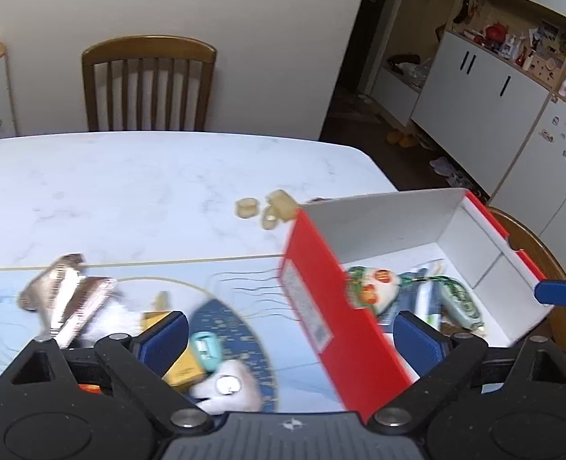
**How far away from the viewer does the spot at pixel [389, 237] sit?**
44.9 cm

**Farther one, the spot at pixel [138, 330] or the spot at pixel [242, 85]?**
the spot at pixel [242, 85]

**Camera-to-spot at pixel [98, 57] range?**
89.0 cm

**Work out how far the spot at pixel [549, 100] is from the camera's viewpoint.**
140.7 cm

